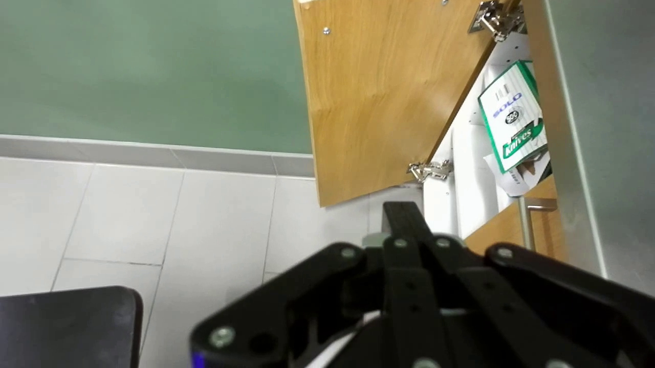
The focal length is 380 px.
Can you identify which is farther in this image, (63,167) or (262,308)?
(63,167)

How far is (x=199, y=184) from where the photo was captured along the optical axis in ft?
4.516

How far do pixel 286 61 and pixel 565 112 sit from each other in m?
0.575

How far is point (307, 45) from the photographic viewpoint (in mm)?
462

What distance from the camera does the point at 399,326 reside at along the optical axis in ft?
0.263

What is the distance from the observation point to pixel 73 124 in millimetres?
1104

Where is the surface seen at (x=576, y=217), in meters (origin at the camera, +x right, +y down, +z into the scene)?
(0.195, 0.026, 0.298)

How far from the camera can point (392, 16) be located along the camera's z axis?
46.2cm

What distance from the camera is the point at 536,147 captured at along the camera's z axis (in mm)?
435

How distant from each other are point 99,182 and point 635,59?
1.491 meters

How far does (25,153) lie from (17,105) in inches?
14.53

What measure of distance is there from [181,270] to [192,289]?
0.245 feet

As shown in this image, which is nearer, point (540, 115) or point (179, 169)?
point (540, 115)

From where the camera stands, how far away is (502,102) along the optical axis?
0.514m

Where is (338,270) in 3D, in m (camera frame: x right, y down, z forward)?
(0.002, 0.025, 0.111)

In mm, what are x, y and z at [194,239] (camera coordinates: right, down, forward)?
(-470, 188, 1296)

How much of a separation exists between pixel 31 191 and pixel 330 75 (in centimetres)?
132.1

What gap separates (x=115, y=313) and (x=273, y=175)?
1075mm

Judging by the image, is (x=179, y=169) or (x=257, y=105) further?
(x=179, y=169)

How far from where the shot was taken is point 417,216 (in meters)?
0.152

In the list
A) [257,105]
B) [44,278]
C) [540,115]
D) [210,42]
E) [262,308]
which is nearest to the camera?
[262,308]

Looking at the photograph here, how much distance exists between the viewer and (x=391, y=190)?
1388mm

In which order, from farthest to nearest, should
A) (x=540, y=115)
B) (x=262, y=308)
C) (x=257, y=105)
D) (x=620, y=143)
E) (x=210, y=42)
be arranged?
1. (x=257, y=105)
2. (x=210, y=42)
3. (x=540, y=115)
4. (x=620, y=143)
5. (x=262, y=308)
